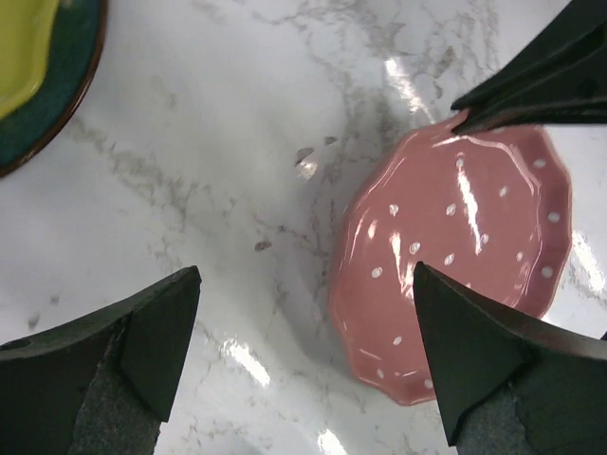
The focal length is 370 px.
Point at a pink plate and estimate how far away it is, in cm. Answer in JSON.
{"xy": [475, 206], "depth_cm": 24.2}
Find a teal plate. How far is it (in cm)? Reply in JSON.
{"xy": [28, 128], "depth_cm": 16.2}
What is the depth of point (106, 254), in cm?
20.1
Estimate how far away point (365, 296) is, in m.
0.227
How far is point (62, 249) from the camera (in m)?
0.194
